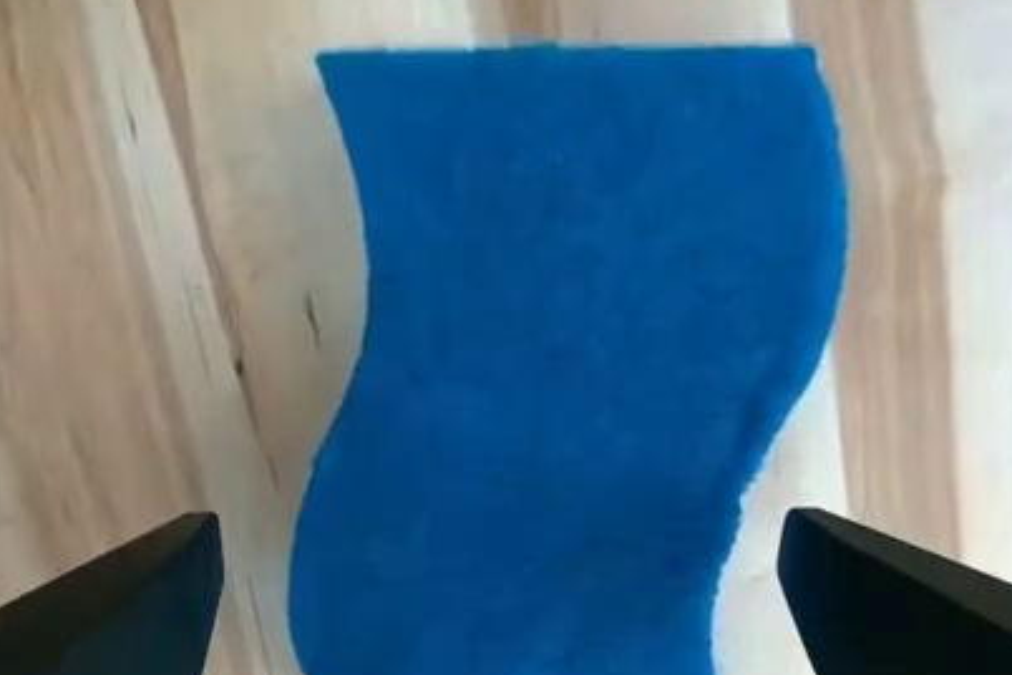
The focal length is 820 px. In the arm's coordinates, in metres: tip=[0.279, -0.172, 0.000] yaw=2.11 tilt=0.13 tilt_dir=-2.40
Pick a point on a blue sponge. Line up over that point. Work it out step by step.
Blue sponge: pixel (562, 401)
Where the gripper would land: (515, 522)
Offset right in the picture ≈ 0.006 m
Offset up in the picture ≈ 0.017 m
Picture right, in the arm's axes = (cos(yaw), sin(yaw)) = (cos(2.11), sin(2.11)) = (-0.513, 0.858)
Picture up, in the arm's axes = (-sin(yaw), cos(yaw)) = (-0.858, -0.513)
Move = offset right × picture right + offset up × picture up = 0.006 × (-0.513, 0.858) + 0.017 × (-0.858, -0.513) = (-0.018, -0.004) m
New position = tip + move = (0.279, -0.172) + (-0.018, -0.004) = (0.261, -0.176) m
Length of the move = √((-0.018)² + (-0.004)²) = 0.018 m
Lined up before moving (within 0.02 m)? 0.018 < 0.02, so yes
